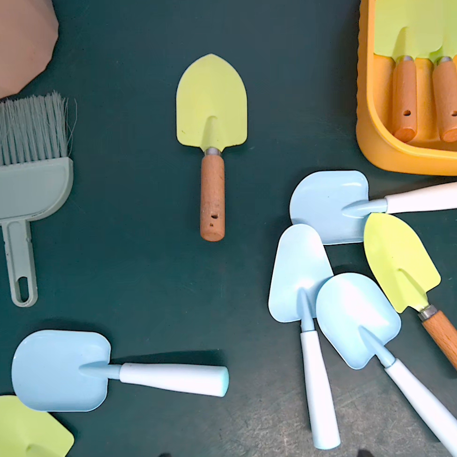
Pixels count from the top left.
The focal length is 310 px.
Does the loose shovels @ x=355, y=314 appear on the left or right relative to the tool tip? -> right
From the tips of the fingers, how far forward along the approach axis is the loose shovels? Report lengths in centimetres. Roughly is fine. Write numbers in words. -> twenty centimetres
